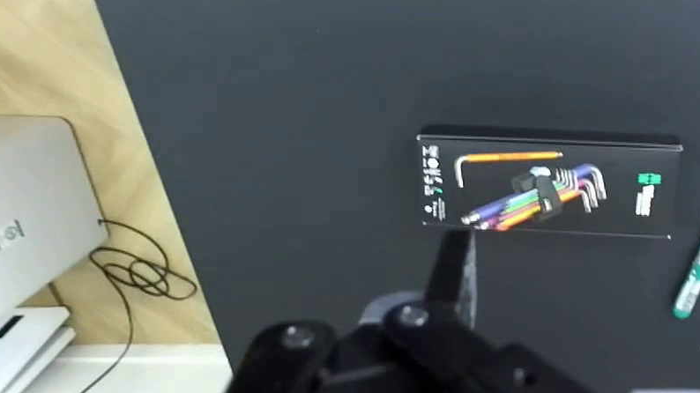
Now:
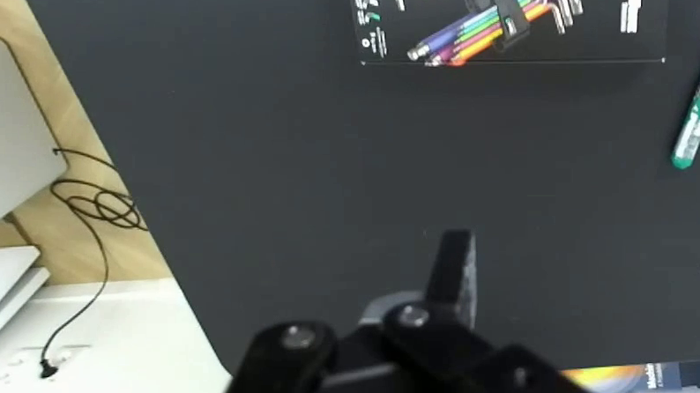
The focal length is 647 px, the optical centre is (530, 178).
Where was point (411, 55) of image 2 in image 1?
[464, 220]
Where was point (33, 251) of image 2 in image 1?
[64, 312]
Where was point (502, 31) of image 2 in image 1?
[540, 207]
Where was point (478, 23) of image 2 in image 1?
[521, 200]
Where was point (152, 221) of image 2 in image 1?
[224, 330]
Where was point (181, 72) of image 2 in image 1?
[269, 215]
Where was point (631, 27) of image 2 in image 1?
[644, 211]
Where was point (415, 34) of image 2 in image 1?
[469, 205]
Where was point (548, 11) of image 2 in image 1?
[579, 196]
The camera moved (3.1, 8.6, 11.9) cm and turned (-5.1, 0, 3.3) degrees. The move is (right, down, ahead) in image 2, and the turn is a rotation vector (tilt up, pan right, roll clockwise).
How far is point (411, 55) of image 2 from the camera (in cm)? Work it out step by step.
Match in image 1: (464, 220)
Lens distortion: small
Without the rotation = (464, 220) rotated by (5.1, 0, -3.3) degrees = (465, 166)
Shift in y = 166 − 55 = 111 px
Pixels from centre = 166 − 178 = -12 px
Depth = (focal length × move down − pixels from centre × move ahead) ÷ shift = (647 × 8.6 − (-12) × 11.9) ÷ 111 = (5564.2 − (-142.8)) ÷ 111 = 5707 ÷ 111 = 51.4 cm
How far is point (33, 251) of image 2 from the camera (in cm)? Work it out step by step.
Match in image 1: (64, 312)
Lens distortion: small
Without the rotation = (64, 312) rotated by (5.1, 0, -3.3) degrees = (78, 279)
Shift in x = 78 − 33 = 45 px
Pixels from centre = 78 − 530 = -452 px
Depth = (focal length × move right − pixels from centre × move ahead) ÷ shift = (647 × 3.1 − (-452) × 11.9) ÷ 45 = (2005.7 − (-5378.8)) ÷ 45 = 7384.5 ÷ 45 = 164.1 cm
